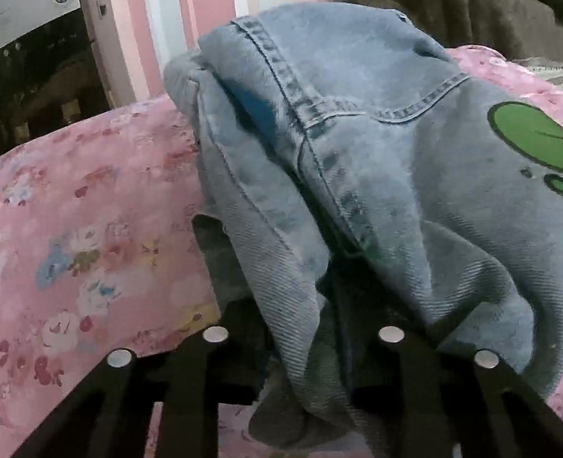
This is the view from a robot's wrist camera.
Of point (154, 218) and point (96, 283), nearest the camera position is point (96, 283).
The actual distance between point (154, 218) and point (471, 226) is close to 215 mm.
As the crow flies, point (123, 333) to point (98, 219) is 119 mm.
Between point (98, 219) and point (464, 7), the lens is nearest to point (98, 219).
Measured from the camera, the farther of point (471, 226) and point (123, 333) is point (123, 333).
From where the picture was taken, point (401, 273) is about 85 mm away.
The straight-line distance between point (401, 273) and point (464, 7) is 624 mm.
